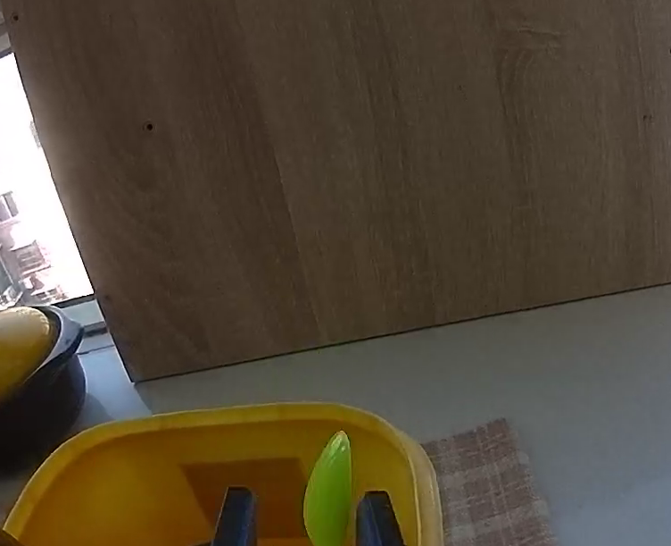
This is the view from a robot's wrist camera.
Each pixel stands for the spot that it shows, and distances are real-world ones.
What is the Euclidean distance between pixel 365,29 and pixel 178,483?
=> approx. 30.9 centimeters
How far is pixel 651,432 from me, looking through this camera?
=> approx. 30.5 centimeters
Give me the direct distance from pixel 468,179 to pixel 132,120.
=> approx. 24.9 centimeters
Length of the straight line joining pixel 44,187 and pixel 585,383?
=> approx. 52.9 centimeters
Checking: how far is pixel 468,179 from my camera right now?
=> approx. 39.9 centimeters
